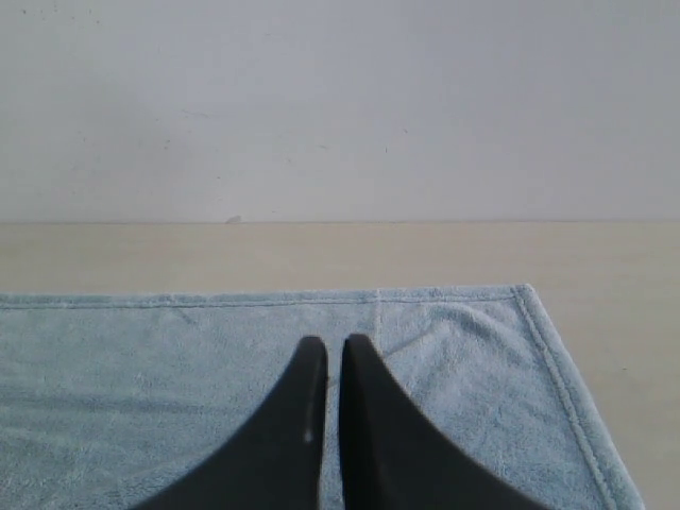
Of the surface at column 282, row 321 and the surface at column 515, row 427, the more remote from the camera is the surface at column 282, row 321.
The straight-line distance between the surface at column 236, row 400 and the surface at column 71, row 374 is 15.2 centimeters.
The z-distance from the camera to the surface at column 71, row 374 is 44.7 centimeters.
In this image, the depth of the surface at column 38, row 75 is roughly 65.0 centimeters.
